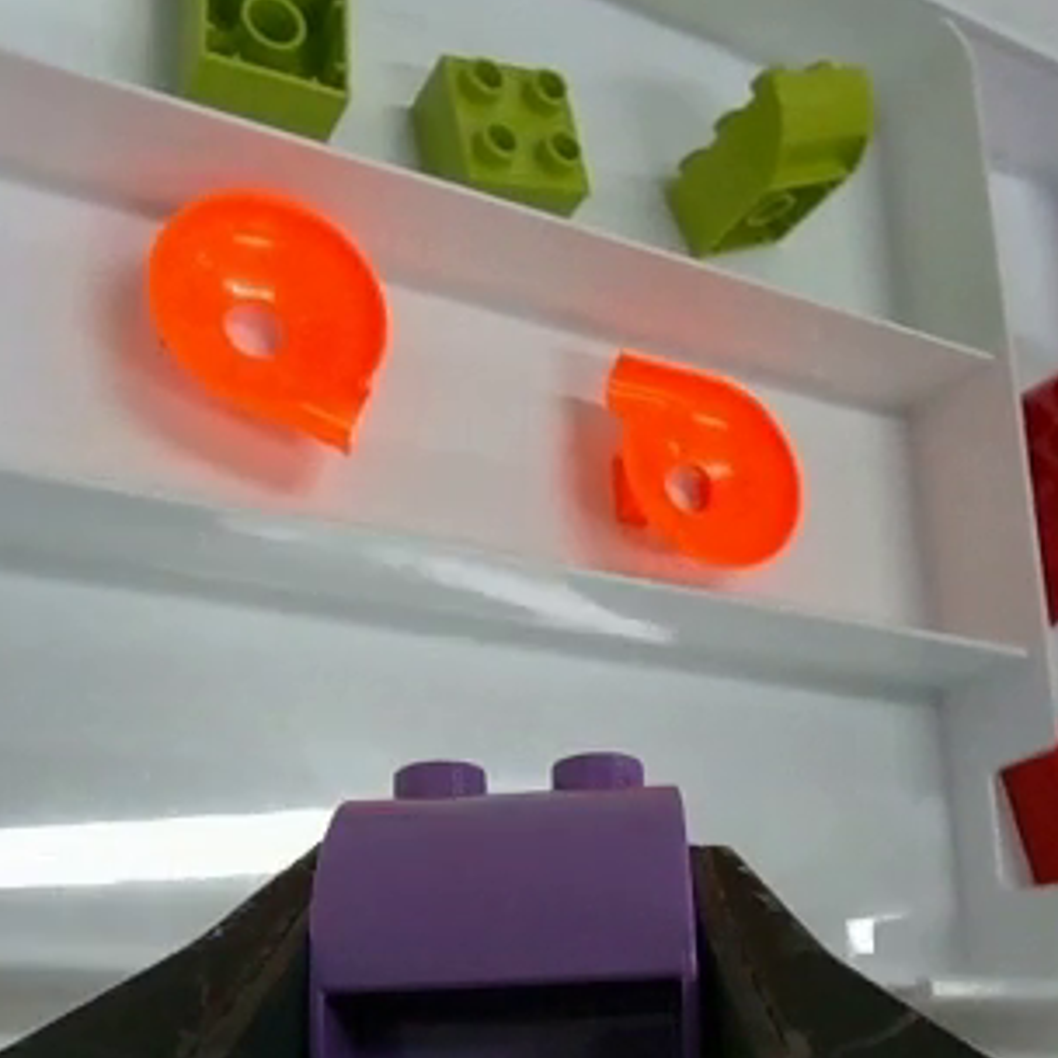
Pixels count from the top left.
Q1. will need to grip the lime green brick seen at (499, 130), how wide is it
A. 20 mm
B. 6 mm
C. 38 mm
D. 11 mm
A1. C.

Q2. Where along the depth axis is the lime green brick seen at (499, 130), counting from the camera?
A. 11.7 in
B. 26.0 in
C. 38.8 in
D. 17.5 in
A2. A.

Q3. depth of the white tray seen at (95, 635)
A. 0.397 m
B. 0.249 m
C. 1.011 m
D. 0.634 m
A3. B.

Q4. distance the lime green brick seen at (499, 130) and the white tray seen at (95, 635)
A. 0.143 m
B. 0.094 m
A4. A.

